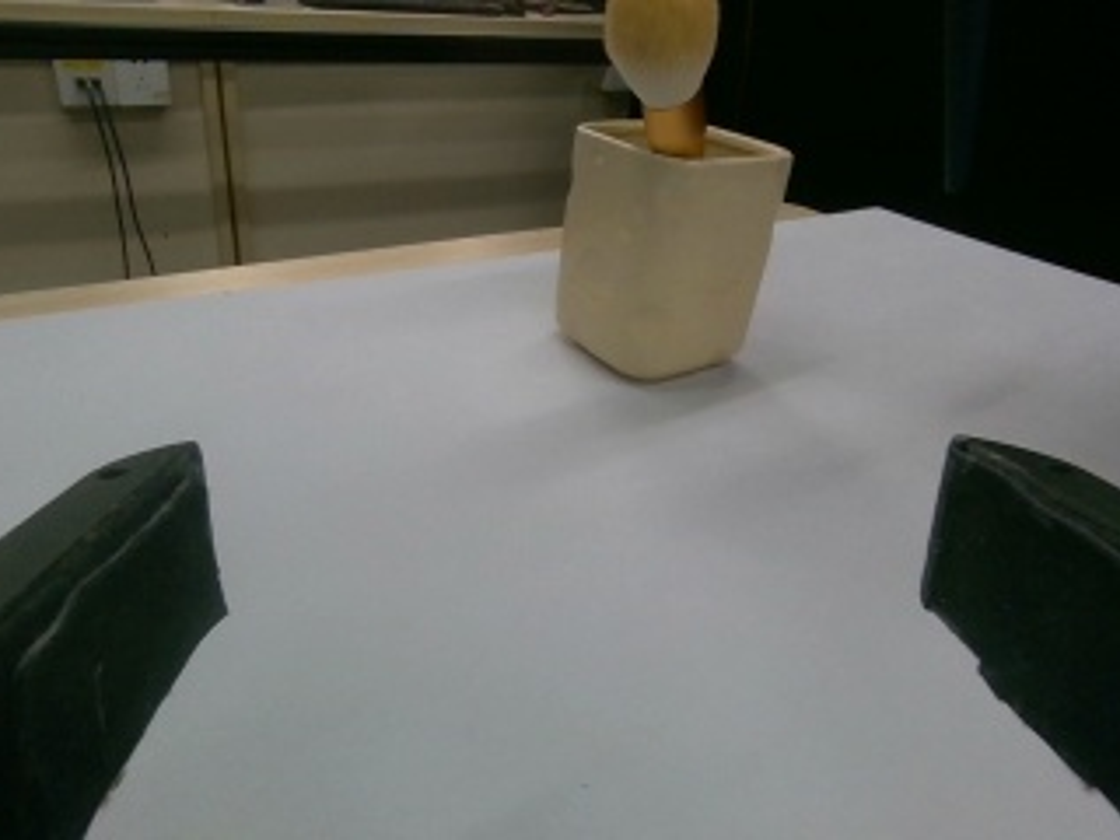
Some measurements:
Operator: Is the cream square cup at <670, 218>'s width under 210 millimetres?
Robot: yes
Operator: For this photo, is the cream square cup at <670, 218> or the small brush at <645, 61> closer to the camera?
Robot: the small brush
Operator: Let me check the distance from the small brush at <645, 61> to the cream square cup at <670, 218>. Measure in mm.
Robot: 68 millimetres
